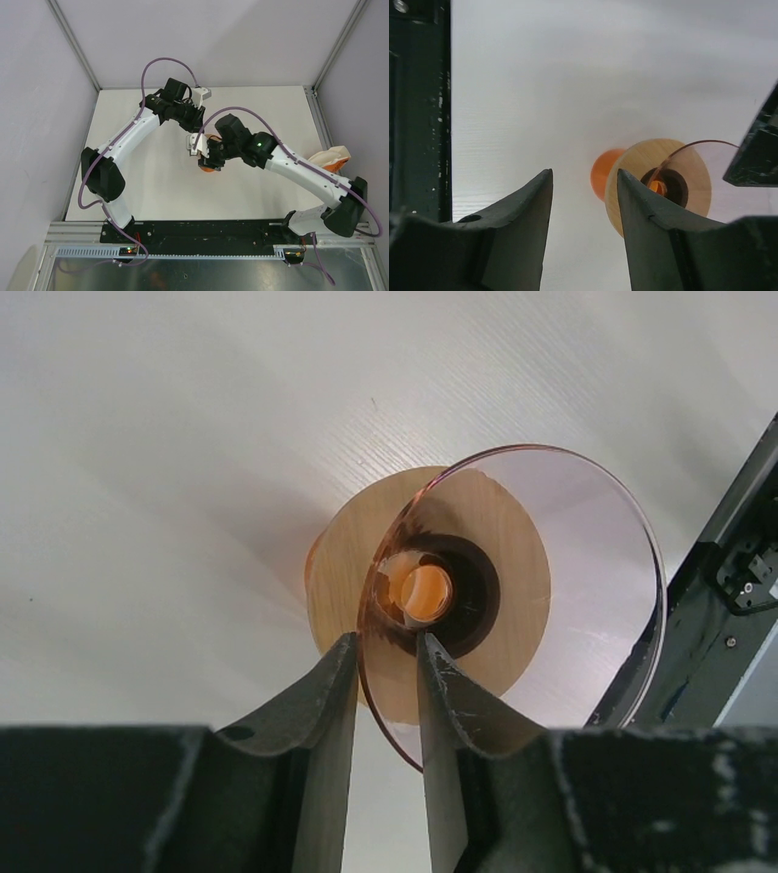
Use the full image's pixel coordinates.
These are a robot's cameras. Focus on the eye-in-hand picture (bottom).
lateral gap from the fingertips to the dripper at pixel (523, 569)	6.0 cm right.
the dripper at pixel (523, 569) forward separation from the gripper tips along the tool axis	5.8 cm.
